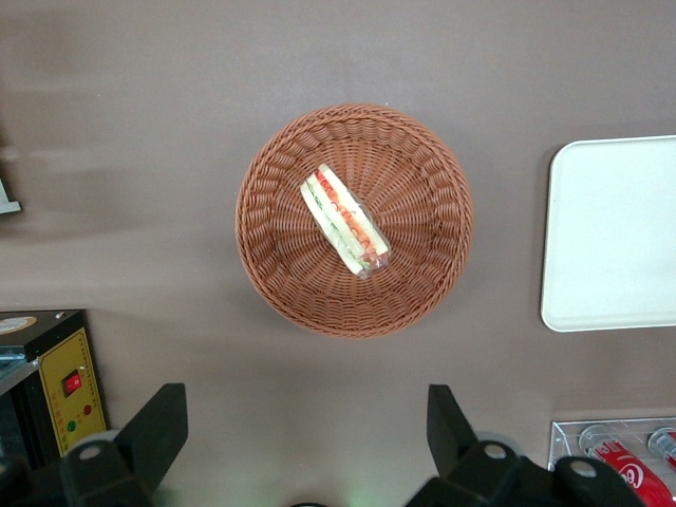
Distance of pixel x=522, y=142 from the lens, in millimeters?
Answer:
531 millimeters
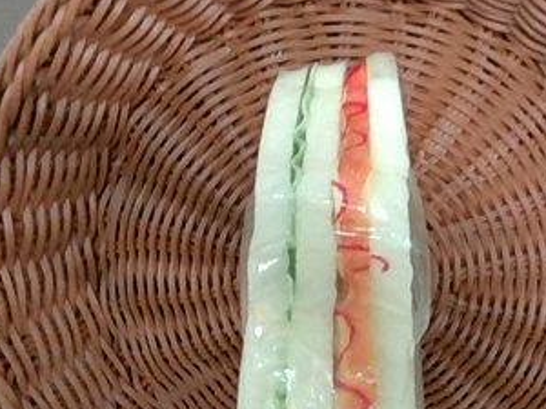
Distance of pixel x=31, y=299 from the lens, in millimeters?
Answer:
292 millimeters
